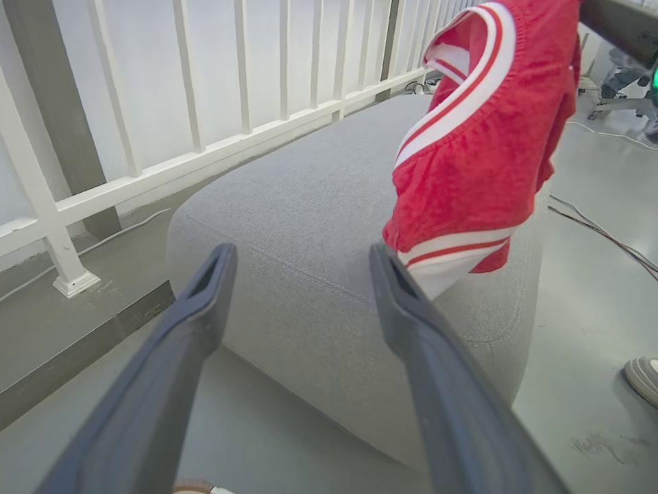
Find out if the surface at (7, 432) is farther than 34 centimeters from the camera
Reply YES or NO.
YES

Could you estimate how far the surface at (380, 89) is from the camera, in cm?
around 156.9 centimeters

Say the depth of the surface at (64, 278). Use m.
around 0.649 meters

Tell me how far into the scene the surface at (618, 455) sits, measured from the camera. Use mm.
around 606 millimeters

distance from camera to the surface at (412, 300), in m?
around 0.088 meters

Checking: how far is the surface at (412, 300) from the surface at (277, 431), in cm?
around 56.6 centimeters

